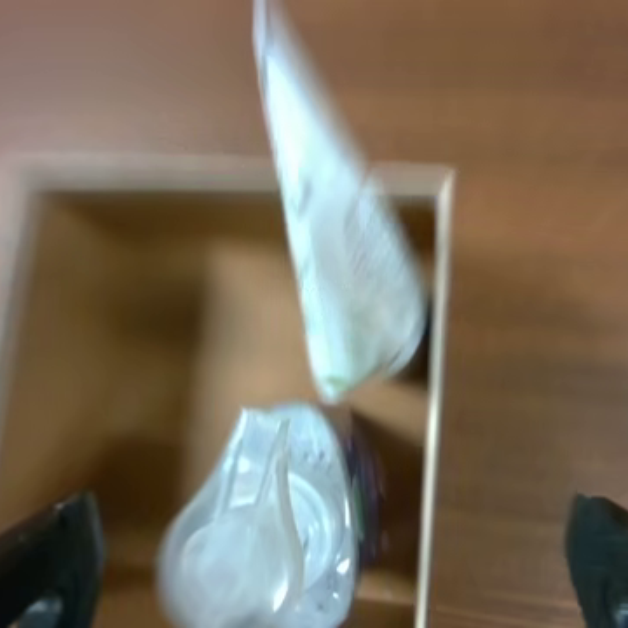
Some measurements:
Laterally, the box at [142, 328] lies away from the gripper tips by 0.12 m left.
Depth-wise, along the approach, the box at [142, 328] lies in front of the fingers by 0.21 m.
